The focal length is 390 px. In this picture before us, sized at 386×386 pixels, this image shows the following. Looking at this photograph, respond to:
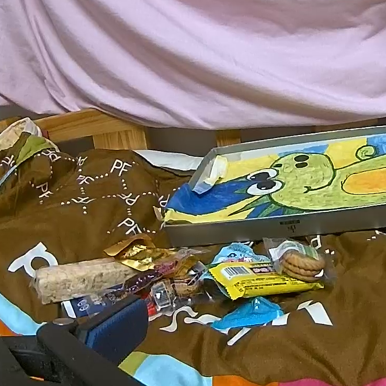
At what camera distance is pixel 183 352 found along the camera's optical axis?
292 mm

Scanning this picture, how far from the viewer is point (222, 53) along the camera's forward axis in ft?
2.17

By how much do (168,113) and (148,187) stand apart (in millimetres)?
152

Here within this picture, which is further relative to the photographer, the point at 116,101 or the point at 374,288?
the point at 116,101

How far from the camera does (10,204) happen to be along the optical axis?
0.57m

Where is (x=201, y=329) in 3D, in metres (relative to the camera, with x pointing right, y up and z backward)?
(0.005, -0.115, -0.318)

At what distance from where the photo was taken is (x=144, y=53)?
0.70 m

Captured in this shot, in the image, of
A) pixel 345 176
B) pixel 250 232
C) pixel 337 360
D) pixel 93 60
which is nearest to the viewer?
pixel 337 360

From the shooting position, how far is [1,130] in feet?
2.66

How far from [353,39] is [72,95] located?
0.58 meters

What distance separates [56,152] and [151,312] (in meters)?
0.42

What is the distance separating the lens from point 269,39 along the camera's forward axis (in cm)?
66.8

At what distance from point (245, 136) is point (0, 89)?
0.56 metres

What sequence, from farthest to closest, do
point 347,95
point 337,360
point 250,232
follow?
point 347,95, point 250,232, point 337,360

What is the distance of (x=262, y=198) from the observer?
56.2 cm

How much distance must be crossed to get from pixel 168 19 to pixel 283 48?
21.8 centimetres

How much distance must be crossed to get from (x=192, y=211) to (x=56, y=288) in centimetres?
23.7

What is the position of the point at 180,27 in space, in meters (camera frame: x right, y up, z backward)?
(-0.033, 0.300, -0.671)

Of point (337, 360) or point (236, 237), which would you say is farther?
point (236, 237)

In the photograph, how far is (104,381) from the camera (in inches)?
2.63

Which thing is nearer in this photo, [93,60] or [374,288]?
[374,288]

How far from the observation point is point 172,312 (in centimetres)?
37.8

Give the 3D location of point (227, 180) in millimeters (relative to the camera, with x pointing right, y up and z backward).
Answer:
(58, 21, -651)
